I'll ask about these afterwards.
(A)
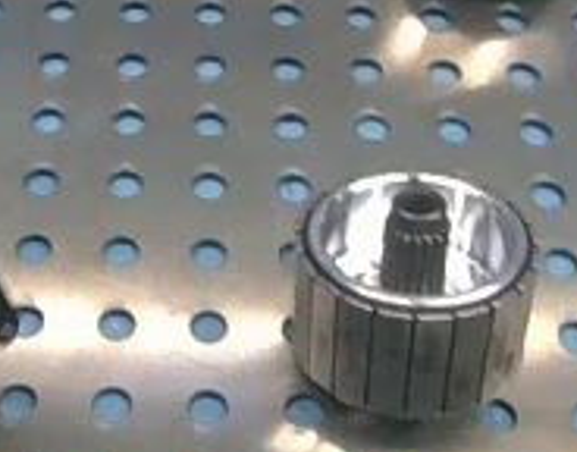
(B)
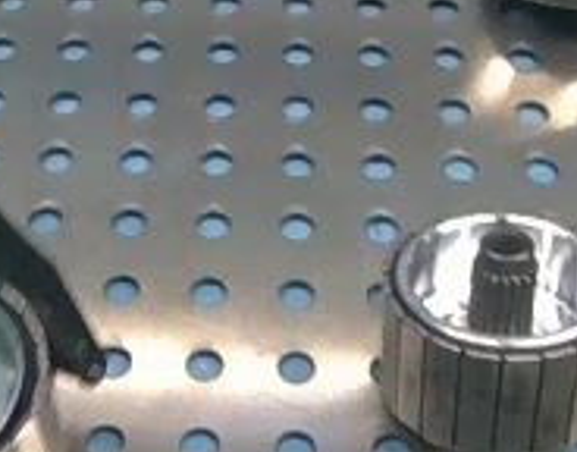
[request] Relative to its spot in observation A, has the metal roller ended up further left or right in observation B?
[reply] Right.
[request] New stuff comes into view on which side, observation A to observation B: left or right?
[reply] Left.
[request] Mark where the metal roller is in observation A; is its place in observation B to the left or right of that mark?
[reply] Right.
